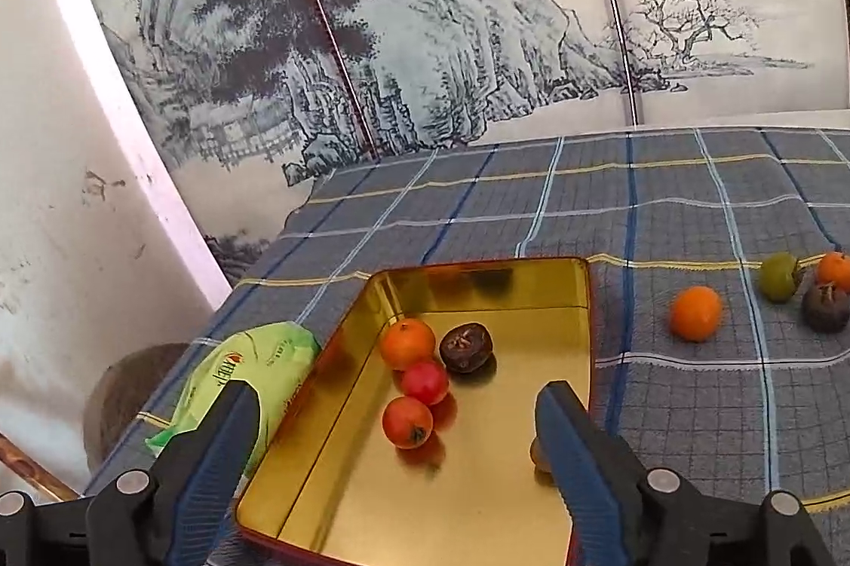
To place the dark brown fruit at <464, 347> at the tangerine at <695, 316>, the robot would have to move it horizontally to the right in the image.
Horizontal move in the image needed to bring the tangerine to the orange-red fruit at <406, 340>: left.
Along the image's vertical axis, the red tomato at <406, 418> is displaced from the tangerine in this direction: down.
The tangerine lies, in relation to the red tomato at <406, 418>, on the right side of it in the image.
